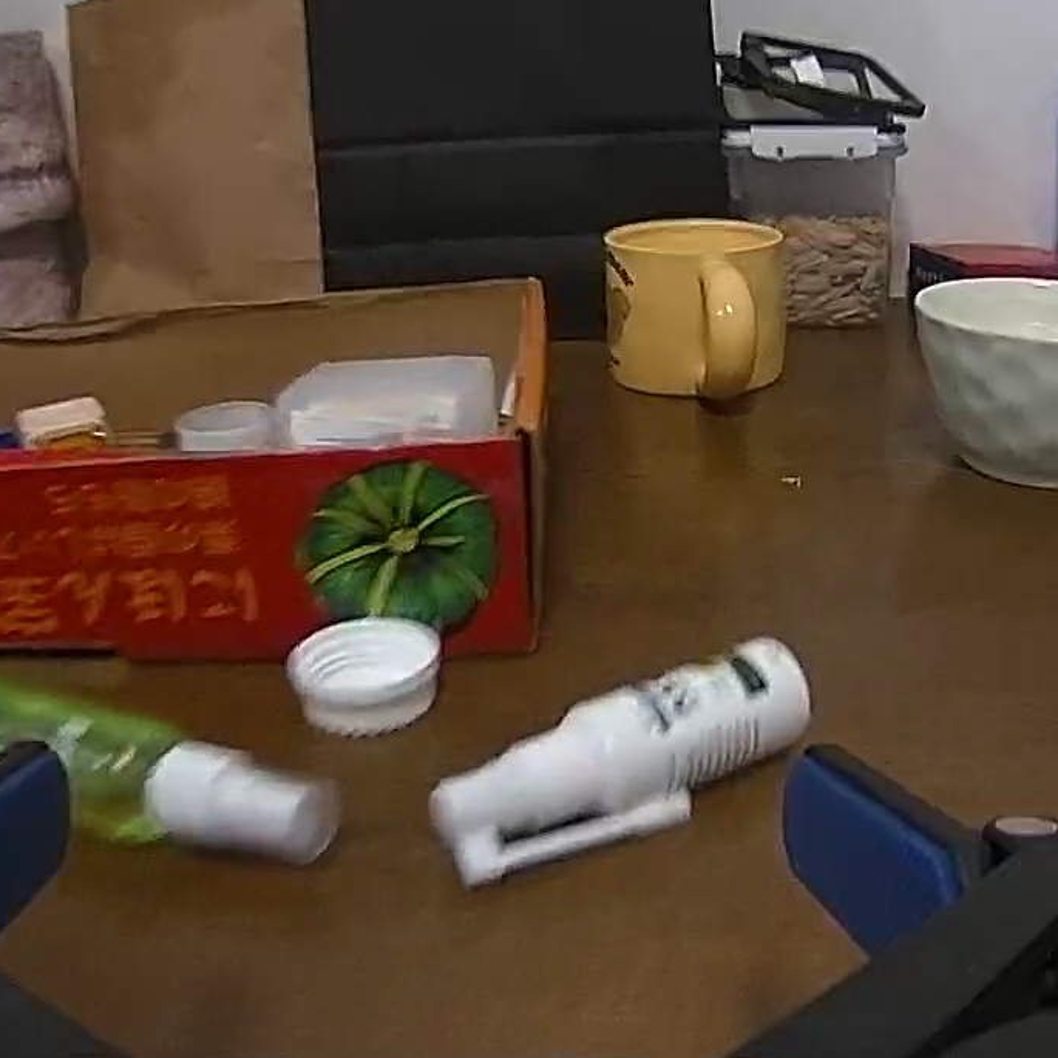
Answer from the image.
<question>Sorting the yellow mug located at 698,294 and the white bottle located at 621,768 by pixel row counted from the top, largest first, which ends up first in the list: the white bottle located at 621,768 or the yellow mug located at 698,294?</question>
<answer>The white bottle.</answer>
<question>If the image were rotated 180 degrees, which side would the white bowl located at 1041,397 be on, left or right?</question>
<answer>Left.</answer>
